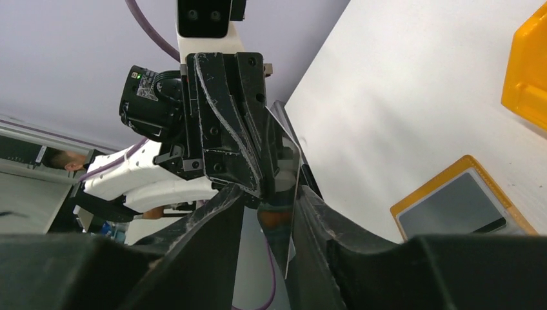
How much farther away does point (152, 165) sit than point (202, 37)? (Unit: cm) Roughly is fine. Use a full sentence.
Seen from the camera, point (152, 165) lies further off than point (202, 37) by about 15 cm.
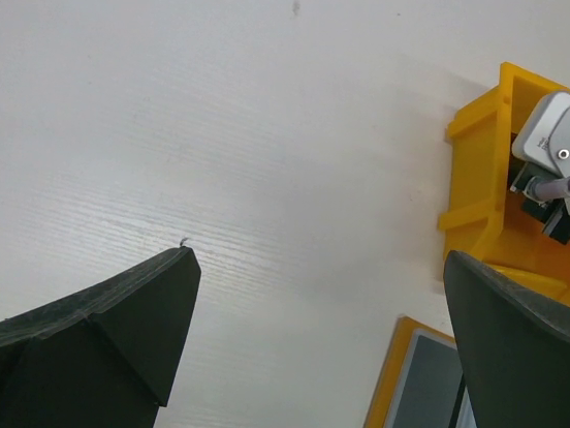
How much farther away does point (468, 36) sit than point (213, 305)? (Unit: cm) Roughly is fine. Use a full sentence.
Seen from the camera, point (468, 36) lies further off than point (213, 305) by about 11 cm.
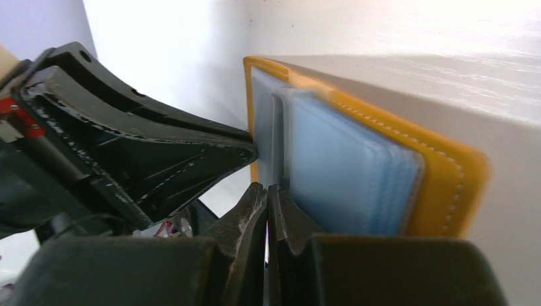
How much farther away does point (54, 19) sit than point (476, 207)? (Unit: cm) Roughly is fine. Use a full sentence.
Seen from the camera, point (54, 19) lies further off than point (476, 207) by about 38 cm.
